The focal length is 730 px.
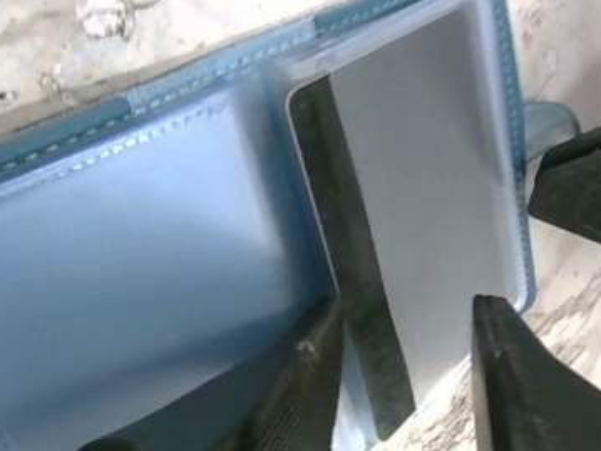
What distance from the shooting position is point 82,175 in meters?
0.119

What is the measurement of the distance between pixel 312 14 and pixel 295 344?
66 millimetres

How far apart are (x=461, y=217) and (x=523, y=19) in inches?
2.32

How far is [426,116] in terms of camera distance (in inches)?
6.29

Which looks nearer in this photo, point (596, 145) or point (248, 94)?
point (248, 94)

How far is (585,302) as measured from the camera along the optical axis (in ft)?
0.803

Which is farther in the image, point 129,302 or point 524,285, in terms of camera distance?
point 524,285

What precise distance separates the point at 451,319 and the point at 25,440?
0.322 ft

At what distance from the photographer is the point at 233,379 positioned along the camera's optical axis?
0.333ft

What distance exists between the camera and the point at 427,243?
168mm

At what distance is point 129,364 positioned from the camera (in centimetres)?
13.0

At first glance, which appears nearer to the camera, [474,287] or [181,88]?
[181,88]

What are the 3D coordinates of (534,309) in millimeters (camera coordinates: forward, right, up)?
(223, 75, -27)

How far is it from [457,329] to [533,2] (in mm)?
91

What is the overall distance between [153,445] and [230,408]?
0.047 feet

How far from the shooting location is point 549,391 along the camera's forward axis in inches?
3.49

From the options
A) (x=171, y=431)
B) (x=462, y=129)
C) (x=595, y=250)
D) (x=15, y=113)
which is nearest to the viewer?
(x=171, y=431)

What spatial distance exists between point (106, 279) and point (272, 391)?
0.134 feet

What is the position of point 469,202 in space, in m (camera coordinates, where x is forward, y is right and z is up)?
(0.175, 0.042, 0.006)

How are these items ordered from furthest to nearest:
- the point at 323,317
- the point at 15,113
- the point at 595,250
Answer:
the point at 595,250
the point at 323,317
the point at 15,113

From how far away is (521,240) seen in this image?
19.7 cm

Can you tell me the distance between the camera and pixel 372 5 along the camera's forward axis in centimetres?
15.2

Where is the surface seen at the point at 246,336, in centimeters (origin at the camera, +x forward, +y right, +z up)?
(14.4, -1.0, -2.1)
